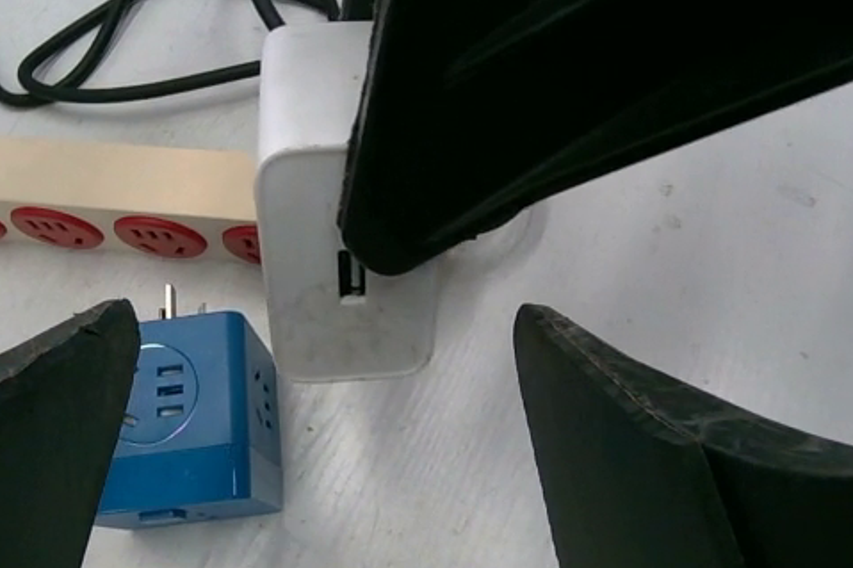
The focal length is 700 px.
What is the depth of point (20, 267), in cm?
30.6
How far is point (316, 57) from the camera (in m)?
0.134
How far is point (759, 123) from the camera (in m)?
0.301
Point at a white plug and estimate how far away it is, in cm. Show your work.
Location: (348, 323)
Endpoints: (319, 25), (362, 376)
Size in the image = sqrt((362 - 319)**2 + (376 - 25)**2) = 354 px
True size ~ 7.2 cm
Depth = focal length * true size / size in the image = 700 * 7.2 / 354 = 14.2 cm
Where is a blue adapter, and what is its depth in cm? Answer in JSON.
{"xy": [196, 456], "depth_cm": 20.6}
